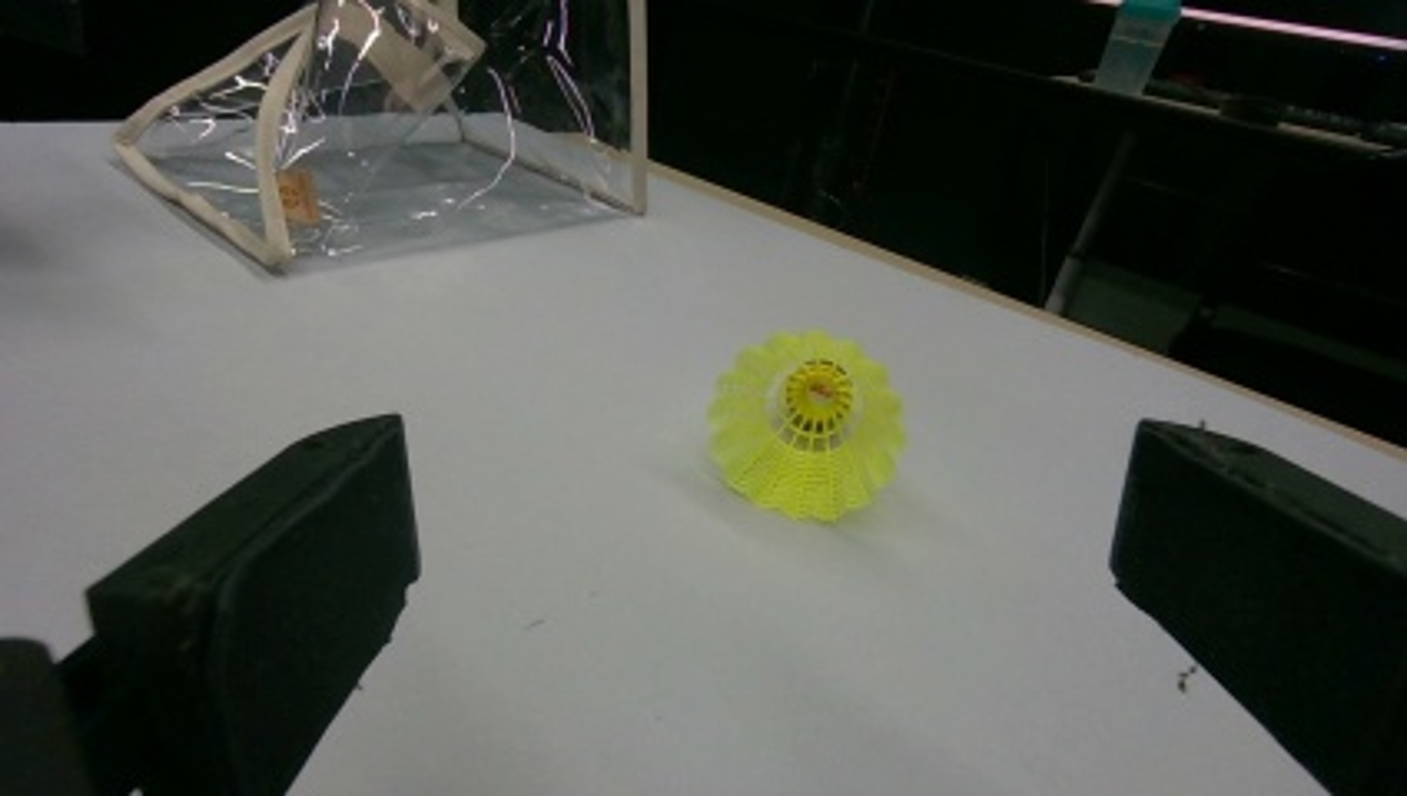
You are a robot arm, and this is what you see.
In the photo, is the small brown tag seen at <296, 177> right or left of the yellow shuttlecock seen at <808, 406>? Left
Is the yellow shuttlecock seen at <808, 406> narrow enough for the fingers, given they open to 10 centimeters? Yes
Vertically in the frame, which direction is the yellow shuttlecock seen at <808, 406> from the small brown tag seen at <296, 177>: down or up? Down
